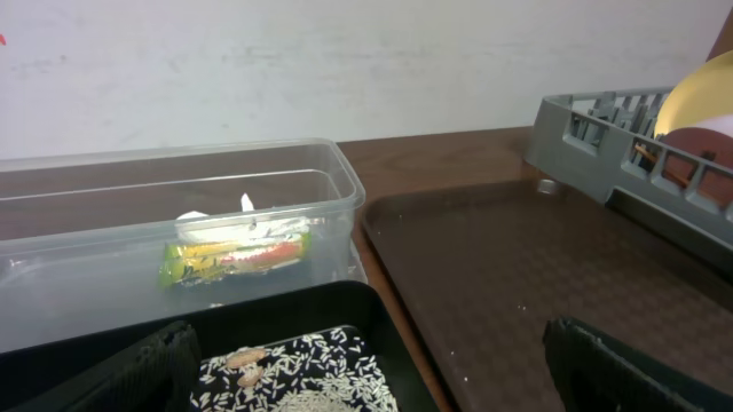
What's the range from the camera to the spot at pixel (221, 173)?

~35.6 cm

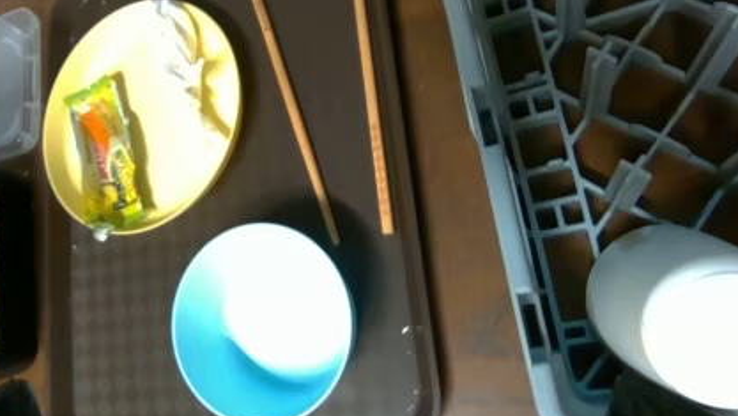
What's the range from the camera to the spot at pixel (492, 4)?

~36.1 cm

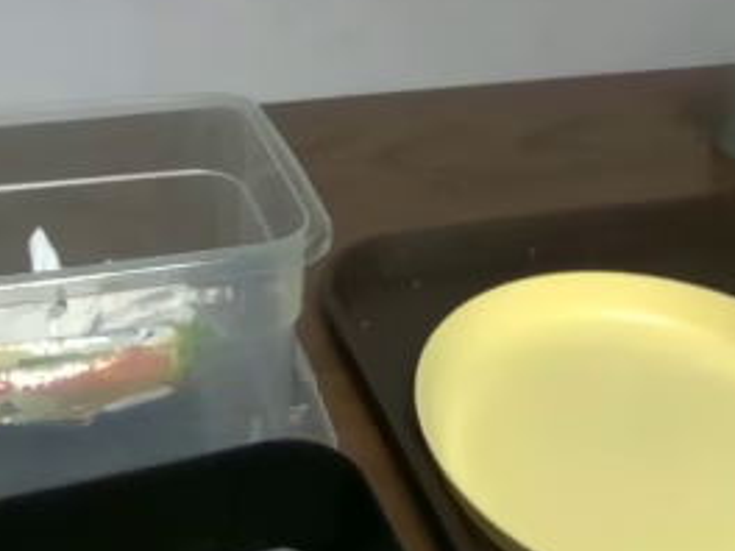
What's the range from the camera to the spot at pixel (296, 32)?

~60.1 cm

